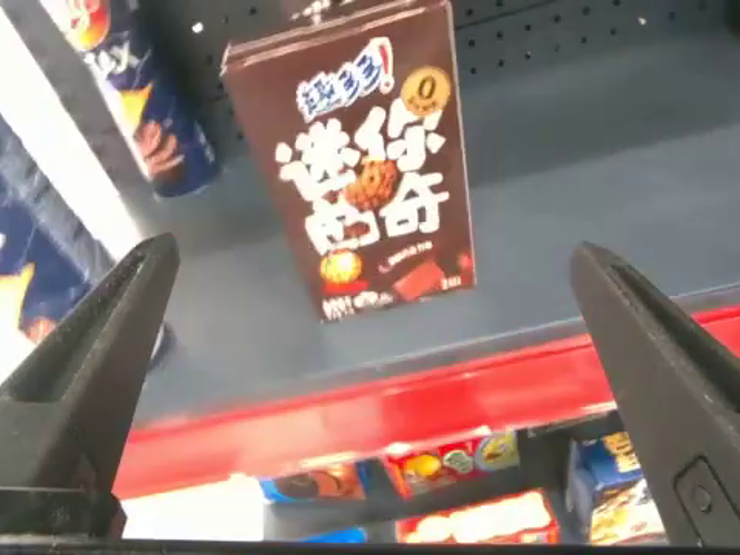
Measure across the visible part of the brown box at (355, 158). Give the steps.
Real size ≈ 8.8 cm
Opposite edges: (267, 180), (462, 132)
Apparent size = sqrt((462 - 267)^2 + (180 - 132)^2) = 201 px
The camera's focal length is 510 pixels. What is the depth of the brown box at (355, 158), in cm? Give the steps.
Depth = focal length * real size / apparent size = 510 * 8.8 / 201 = 22.3 cm
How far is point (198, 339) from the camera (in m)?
0.309
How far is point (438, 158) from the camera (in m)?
0.226
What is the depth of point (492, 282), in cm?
28.0
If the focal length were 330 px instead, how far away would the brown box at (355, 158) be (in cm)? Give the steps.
Depth = focal length * real size / apparent size = 330 * 8.8 / 201 = 14.4 cm
